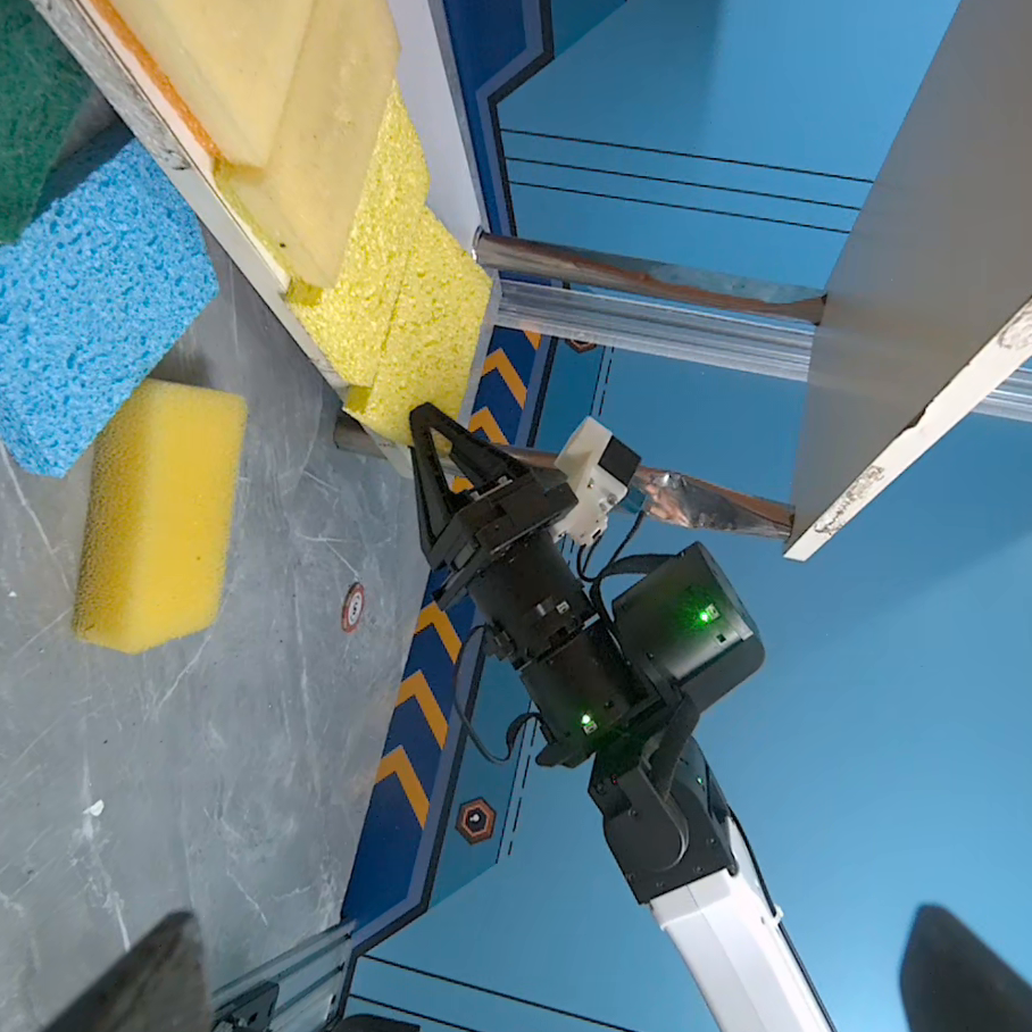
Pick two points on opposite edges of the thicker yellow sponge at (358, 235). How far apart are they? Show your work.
Real size ≈ 12.6 cm
Opposite edges: (326, 355), (398, 94)
Size in the image = √((398 - 326)² + (355 - 94)²) = 271 px
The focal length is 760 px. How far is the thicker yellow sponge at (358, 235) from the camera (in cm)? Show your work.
Depth = focal length × real size / size in the image = 760 × 12.6 / 271 = 35.3 cm
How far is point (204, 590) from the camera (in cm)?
38.1
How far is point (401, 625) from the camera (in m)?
0.804
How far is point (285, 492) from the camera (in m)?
0.501
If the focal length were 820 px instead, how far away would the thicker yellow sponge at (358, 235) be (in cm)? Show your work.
Depth = focal length × real size / size in the image = 820 × 12.6 / 271 = 38.1 cm
